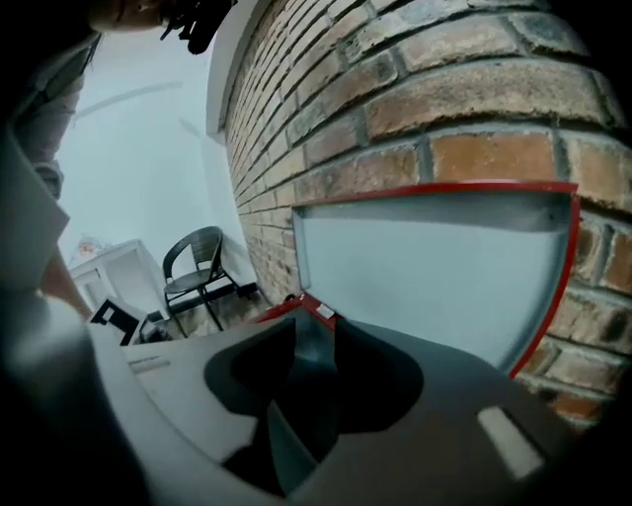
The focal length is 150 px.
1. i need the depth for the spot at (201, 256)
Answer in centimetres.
Approximately 100.6 centimetres
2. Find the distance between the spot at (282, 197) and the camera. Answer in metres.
Approximately 0.364 metres
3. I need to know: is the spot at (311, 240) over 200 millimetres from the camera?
Yes
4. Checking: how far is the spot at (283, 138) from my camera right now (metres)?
Approximately 0.283 metres
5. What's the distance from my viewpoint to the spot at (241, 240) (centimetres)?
Approximately 119.2 centimetres
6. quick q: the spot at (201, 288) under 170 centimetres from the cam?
Yes
